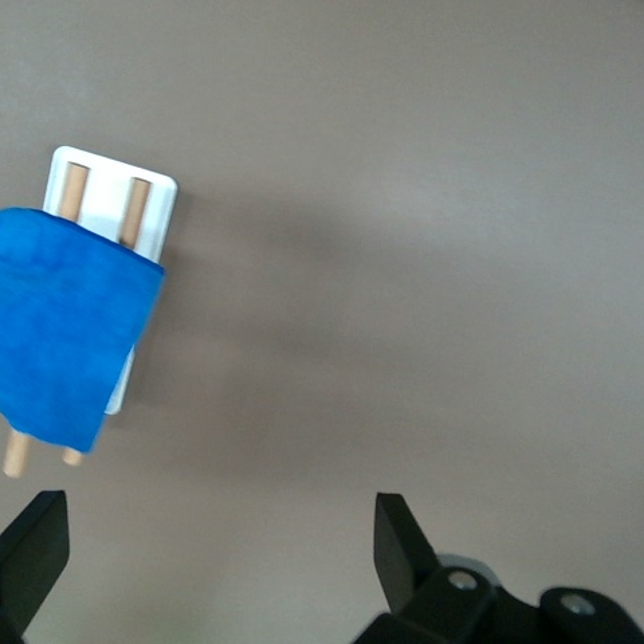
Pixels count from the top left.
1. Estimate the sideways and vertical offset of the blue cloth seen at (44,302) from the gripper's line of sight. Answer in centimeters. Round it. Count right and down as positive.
[-13, -6]
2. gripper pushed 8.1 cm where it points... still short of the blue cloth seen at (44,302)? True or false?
True.
